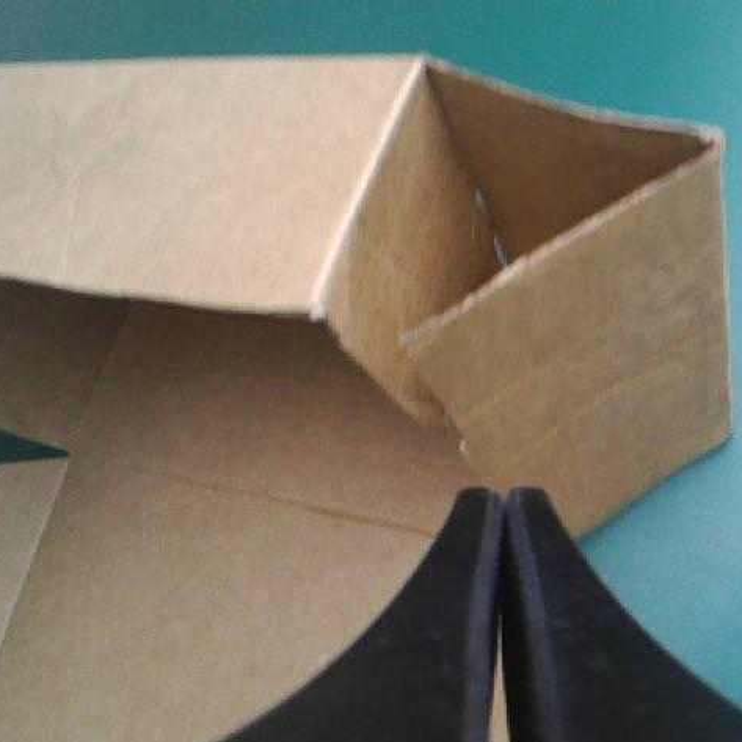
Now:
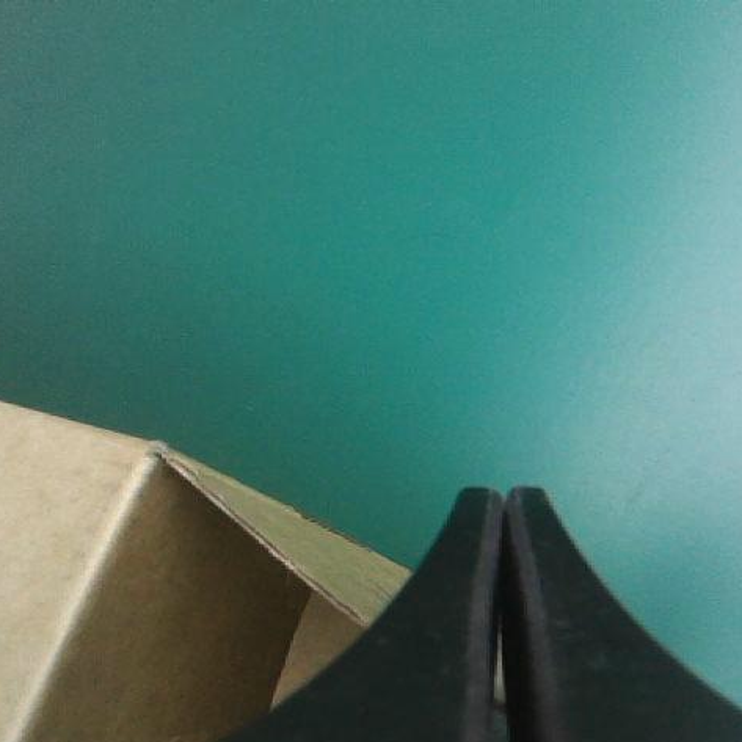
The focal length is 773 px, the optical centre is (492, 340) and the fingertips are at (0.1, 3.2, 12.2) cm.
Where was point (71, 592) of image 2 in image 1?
[381, 133]
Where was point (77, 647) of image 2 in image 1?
[380, 178]
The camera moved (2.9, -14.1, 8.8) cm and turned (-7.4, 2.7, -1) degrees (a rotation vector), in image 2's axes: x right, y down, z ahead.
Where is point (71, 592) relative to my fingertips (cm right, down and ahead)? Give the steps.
In image 1: (381, 133)
Lens distortion: small
With the camera's turn undone = (381, 133) rotated by (7.4, -2.7, 1) degrees = (342, 17)
Parallax in y = 17 − 592 = -575 px
Pixels from centre = 17 − 340 = -323 px
Depth = (focal length × move down − pixels from centre × move ahead) ÷ parallax = (773 × (-14.1) − (-323) × 8.8) ÷ (-575) = (-10899.3 − (-2842.4)) ÷ (-575) = -8056.9 ÷ (-575) = 14.0 cm
Right of the camera = (x − centre x) × depth ÷ focal length = (71 − 492) × 14.0 ÷ 773 = -7.6 cm
Down from the camera = (y − centre y) × depth ÷ focal length = (592 − 340) × 14.0 ÷ 773 = 4.6 cm
Offset = (right, down, depth) − fingertips = (-7.6, 4.6, 14.0) − (0.1, 3.2, 12.2) = (-7.7, 1.4, 1.8) cm
Would the fingertips close on that exact spot? no
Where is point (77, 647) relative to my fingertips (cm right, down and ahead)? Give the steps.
In image 1: (380, 178)
Lens distortion: small
With the camera's turn undone = (380, 178) rotated by (7.4, -2.7, 1) degrees = (341, 66)
Parallax in y = 66 − 647 = -581 px
Pixels from centre = 66 − 340 = -274 px
Depth = (focal length × move down − pixels from centre × move ahead) ÷ parallax = (773 × (-14.1) − (-274) × 8.8) ÷ (-581) = (-10899.3 − (-2411.2)) ÷ (-581) = -8488.1 ÷ (-581) = 14.6 cm
Right of the camera ≈ -7.7 cm
Down from the camera ≈ 5.7 cm
Offset = (right, down, depth) − fingertips = (-7.7, 5.7, 14.6) − (0.1, 3.2, 12.2) = (-7.8, 2.5, 2.4) cm
Would the fingertips close on that exact spot? no
